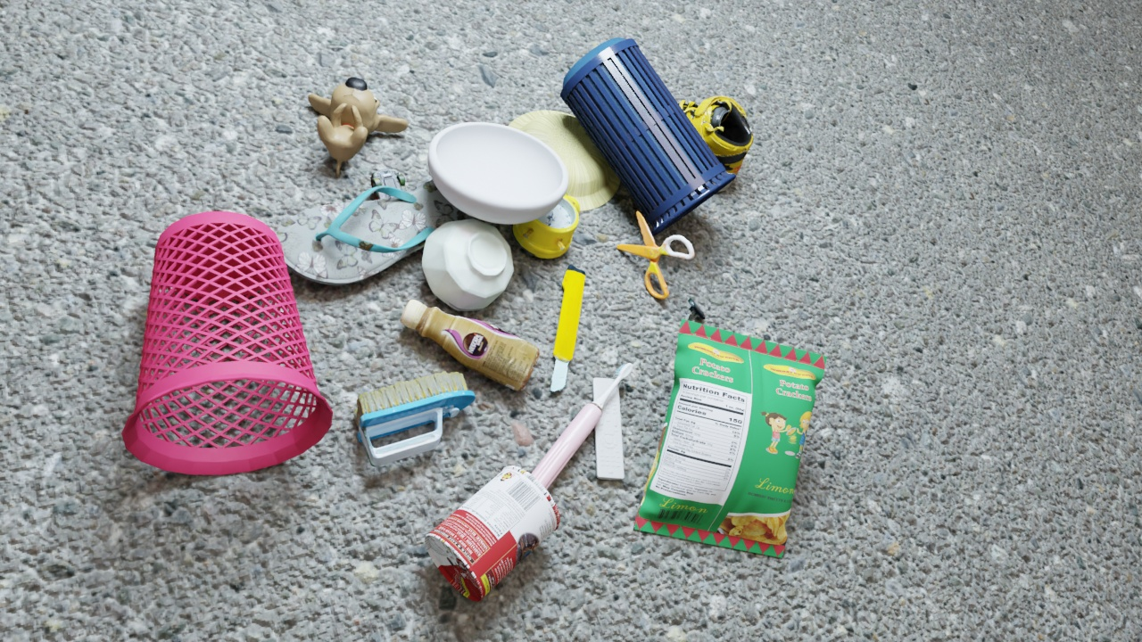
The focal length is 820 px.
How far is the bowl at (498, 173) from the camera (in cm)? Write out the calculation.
Opposite edges: (429, 173), (567, 173)
True size across the line of sight ≈ 17.3 cm
Apparent size = 567 - 429 = 138 px
Depth = focal length · true size / apparent size = 820 · 17.3 / 138 = 102.8 cm
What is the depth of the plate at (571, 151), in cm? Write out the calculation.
Opposite edges: (531, 111), (607, 202)
True size across the line of sight ≈ 17.2 cm
Apparent size = √((607 - 531)² + (202 - 111)²) = 119 px
Depth = focal length · true size / apparent size = 820 · 17.2 / 119 = 118.5 cm
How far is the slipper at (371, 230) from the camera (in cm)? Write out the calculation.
Opposite edges: (285, 261), (451, 205)
True size across the line of sight ≈ 21.3 cm
Apparent size = √((451 - 285)² + (261 - 205)²) = 175 px
Depth = focal length · true size / apparent size = 820 · 21.3 / 175 = 99.8 cm
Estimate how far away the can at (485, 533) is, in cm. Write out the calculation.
Opposite edges: (444, 576), (544, 487)
True size across the line of sight ≈ 14.1 cm
Apparent size = √((544 - 444)² + (576 - 487)²) = 134 px
Depth = focal length · true size / apparent size = 820 · 14.1 / 134 = 86.3 cm
